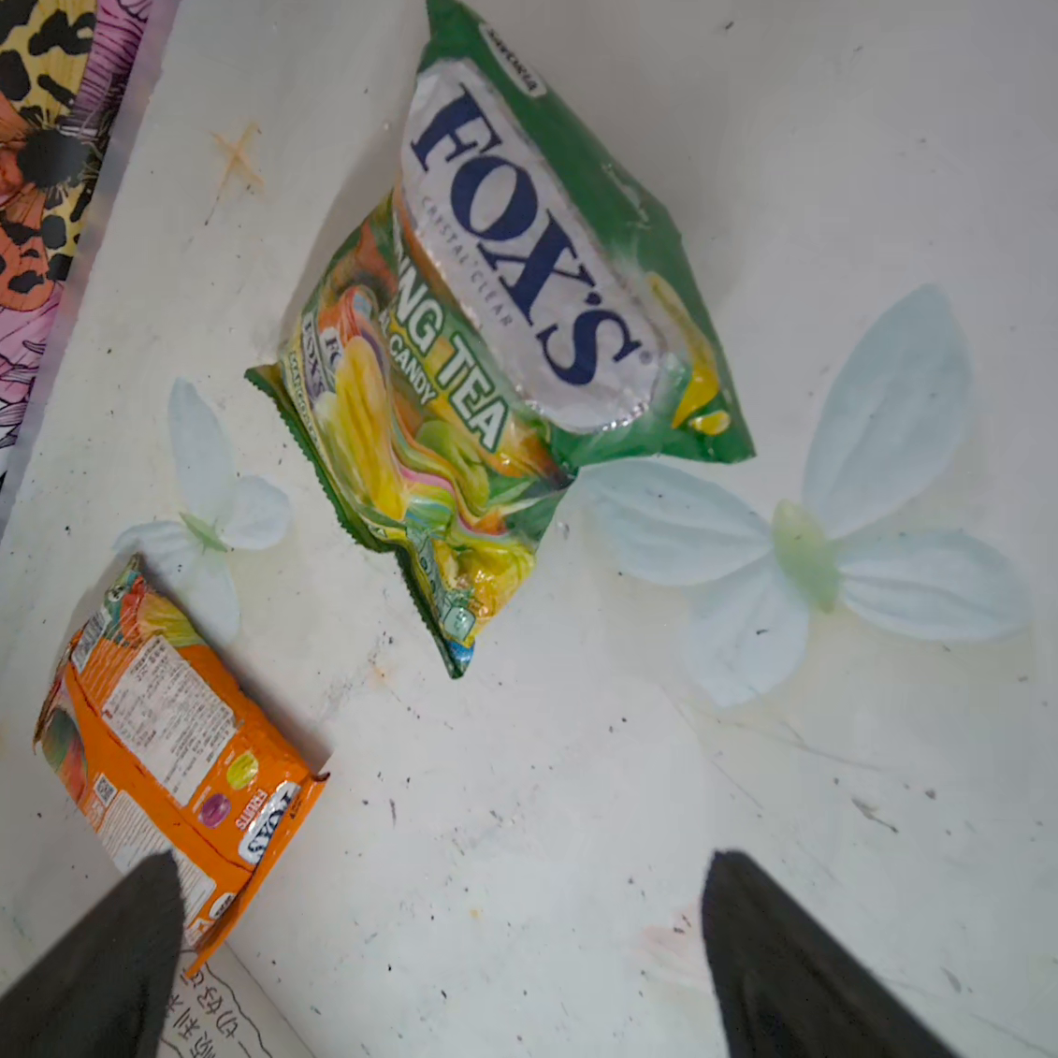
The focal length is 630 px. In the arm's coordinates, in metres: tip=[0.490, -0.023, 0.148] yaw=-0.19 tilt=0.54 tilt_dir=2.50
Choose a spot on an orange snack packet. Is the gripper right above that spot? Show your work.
Orange snack packet: pixel (176, 767)
Where the gripper would land: (625, 602)
Error right in the picture ~ -0.186 m
Error up in the picture ~ -0.094 m
Picture right, in the arm's axes = (cos(yaw), sin(yaw)) = (cos(-0.19), sin(-0.19)) = (0.982, -0.189)
Picture up, in the arm's axes = (-sin(yaw), cos(yaw)) = (0.189, 0.982)
Move = error right * picture right + error up * picture up = -0.186 * (0.982, -0.189) + (-0.094) * (0.189, 0.982) = (-0.200, -0.057) m
New position = tip + move = (0.490, -0.023) + (-0.200, -0.057) = (0.290, -0.080) m
Length of the move = sqrt((-0.200)**2 + (-0.057)**2) = 0.208 m
Lined up (within 0.02 m)? 0.208 >= 0.02, so no
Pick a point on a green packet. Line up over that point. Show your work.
Green packet: pixel (500, 350)
Where the gripper would land: (625, 602)
Error right in the picture ~ -0.017 m
Error up in the picture ~ 0.074 m
Picture right, in the arm's axes = (cos(yaw), sin(yaw)) = (cos(-0.19), sin(-0.19)) = (0.982, -0.189)
Picture up, in the arm's axes = (-sin(yaw), cos(yaw)) = (0.189, 0.982)
Move = error right * picture right + error up * picture up = -0.017 * (0.982, -0.189) + 0.074 * (0.189, 0.982) = (-0.003, 0.076) m
New position = tip + move = (0.490, -0.023) + (-0.003, 0.076) = (0.487, 0.053) m
Length of the move = sqrt((-0.003)**2 + 0.076**2) = 0.076 m
Lined up already (within 0.02 m)? 0.076 >= 0.02, so no
